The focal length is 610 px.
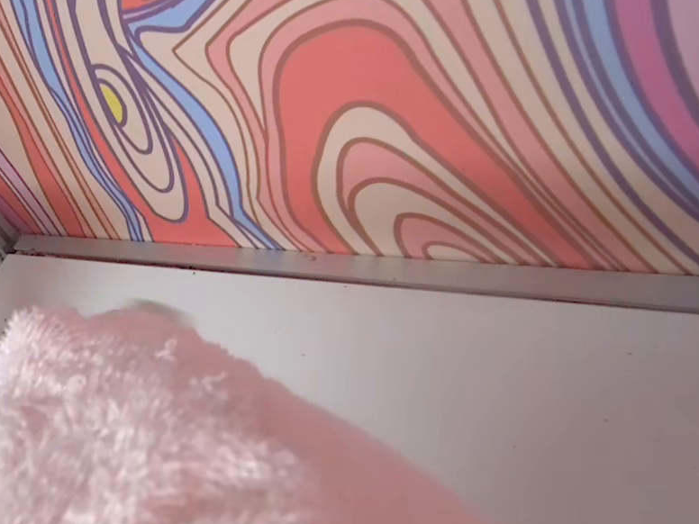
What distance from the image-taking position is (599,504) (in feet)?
1.09

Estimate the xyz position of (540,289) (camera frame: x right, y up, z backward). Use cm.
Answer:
(10.2, -1.8, -42.2)

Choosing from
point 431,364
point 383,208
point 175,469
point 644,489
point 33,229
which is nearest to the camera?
point 175,469

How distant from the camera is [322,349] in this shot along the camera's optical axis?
1.378 ft

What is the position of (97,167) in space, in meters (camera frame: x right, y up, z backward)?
(-0.216, 0.082, -0.507)

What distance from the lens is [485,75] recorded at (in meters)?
0.36

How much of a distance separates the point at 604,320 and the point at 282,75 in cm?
21.7

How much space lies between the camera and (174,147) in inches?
18.16

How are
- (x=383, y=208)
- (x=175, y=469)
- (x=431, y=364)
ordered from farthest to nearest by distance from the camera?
(x=383, y=208), (x=431, y=364), (x=175, y=469)

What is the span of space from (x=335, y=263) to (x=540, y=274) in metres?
0.13

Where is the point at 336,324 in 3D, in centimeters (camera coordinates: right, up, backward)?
(-1.1, -4.0, -43.1)

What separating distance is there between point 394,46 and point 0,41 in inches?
11.70

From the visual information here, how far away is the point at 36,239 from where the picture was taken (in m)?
0.62

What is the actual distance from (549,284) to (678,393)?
0.09m

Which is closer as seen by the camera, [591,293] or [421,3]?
[421,3]

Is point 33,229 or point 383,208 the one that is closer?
point 383,208

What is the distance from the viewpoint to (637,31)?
0.33 meters

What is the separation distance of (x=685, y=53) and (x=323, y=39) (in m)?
0.16

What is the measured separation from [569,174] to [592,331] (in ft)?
0.26

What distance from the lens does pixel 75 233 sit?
0.60m

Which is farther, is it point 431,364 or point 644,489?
point 431,364

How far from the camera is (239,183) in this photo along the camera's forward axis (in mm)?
470

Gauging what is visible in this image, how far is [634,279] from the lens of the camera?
0.41m
